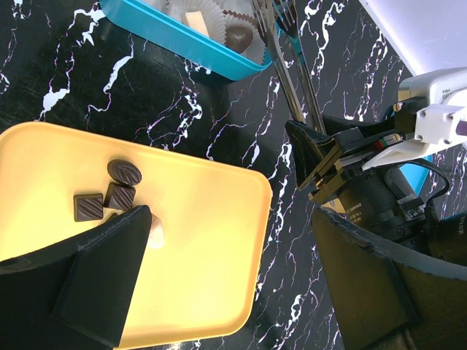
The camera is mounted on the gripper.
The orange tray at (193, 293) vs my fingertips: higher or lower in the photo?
The orange tray at (193, 293) is lower in the photo.
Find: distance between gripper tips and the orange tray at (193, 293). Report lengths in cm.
Something like 24.8 cm.
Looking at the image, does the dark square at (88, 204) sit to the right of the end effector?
no
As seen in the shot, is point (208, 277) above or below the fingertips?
Point (208, 277) appears below the fingertips in the shot.
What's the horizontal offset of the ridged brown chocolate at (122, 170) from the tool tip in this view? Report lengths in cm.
11.3 cm to the left to line up with the ridged brown chocolate at (122, 170).
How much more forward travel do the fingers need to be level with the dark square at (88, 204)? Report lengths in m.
0.075 m.
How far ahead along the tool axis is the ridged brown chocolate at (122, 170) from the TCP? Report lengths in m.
That'd be 0.110 m.
